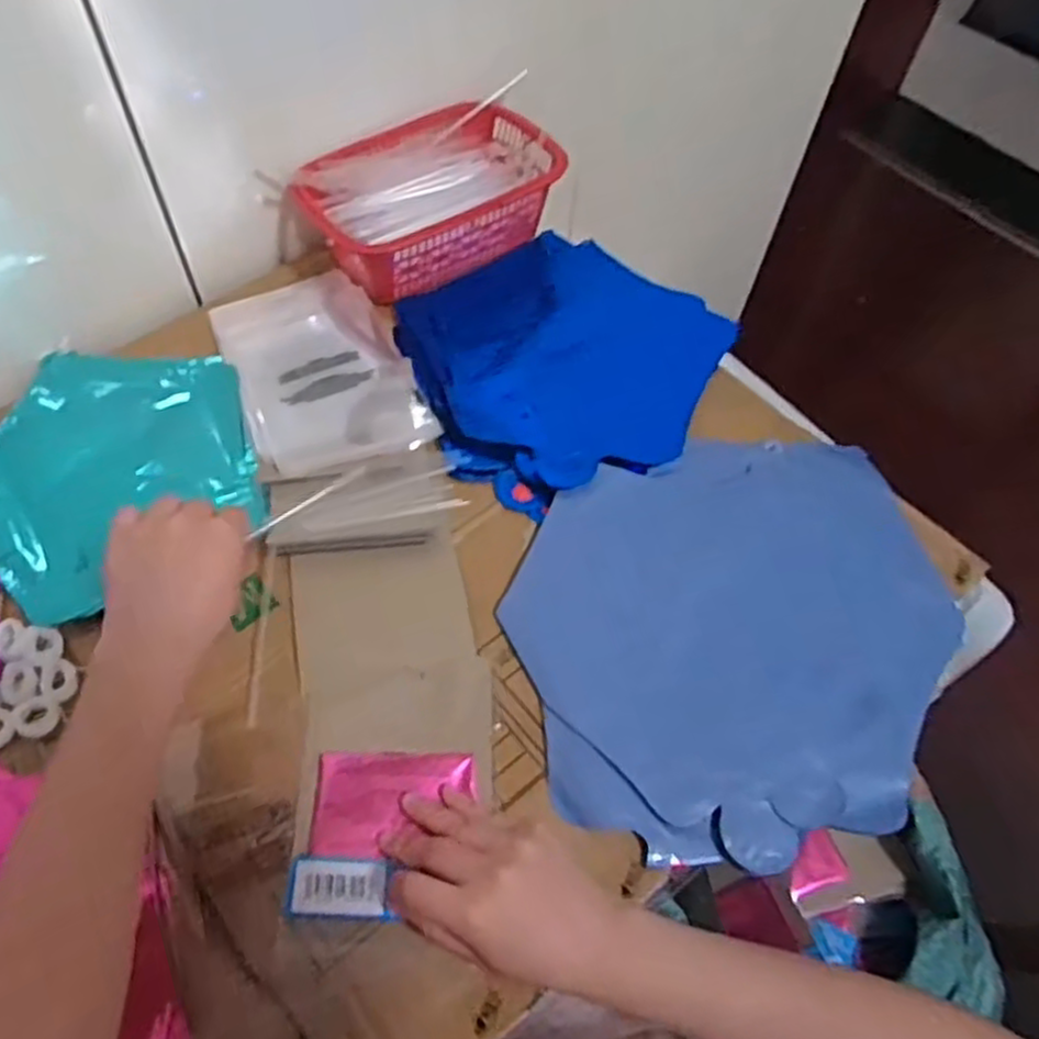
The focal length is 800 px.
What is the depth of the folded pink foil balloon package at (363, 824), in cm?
45.8
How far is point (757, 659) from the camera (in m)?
0.512
